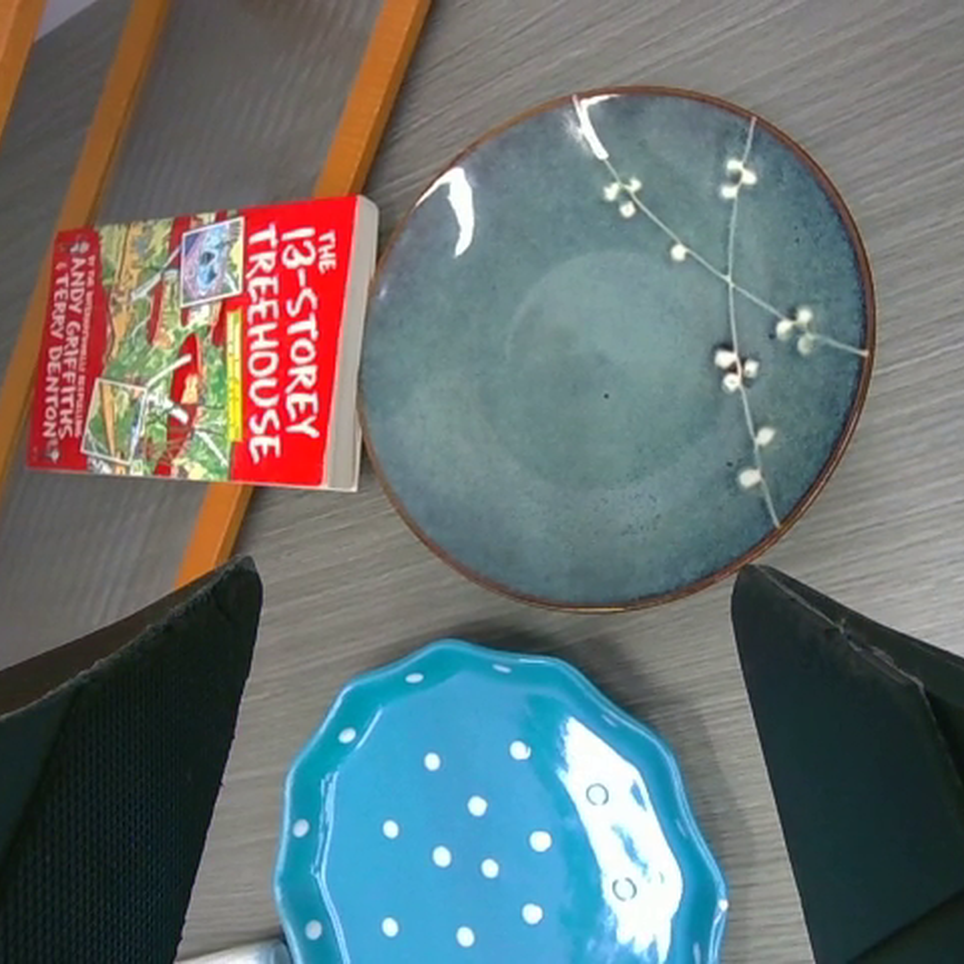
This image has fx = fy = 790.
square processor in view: no
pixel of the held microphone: no held microphone in this image
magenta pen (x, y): no magenta pen visible
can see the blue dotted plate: yes
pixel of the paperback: (209, 342)
